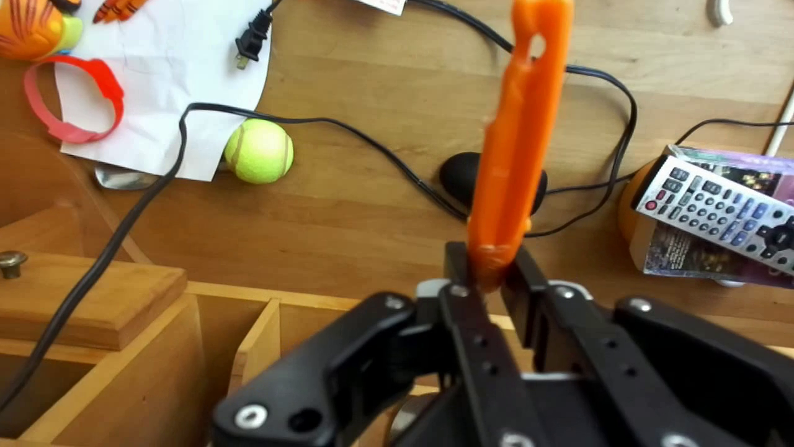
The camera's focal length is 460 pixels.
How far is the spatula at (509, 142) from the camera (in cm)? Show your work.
True size ≈ 1.7 cm
Opposite edges: (485, 137), (546, 150)
Size in pixels = √((546 - 485)² + (150 - 137)²) = 62 px
Distance from the camera = focal length × true size / size in pixels = 460 × 1.7 / 62 = 12.6 cm
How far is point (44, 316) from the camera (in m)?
0.29
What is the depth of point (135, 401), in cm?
29.3
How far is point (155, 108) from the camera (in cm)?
47.0
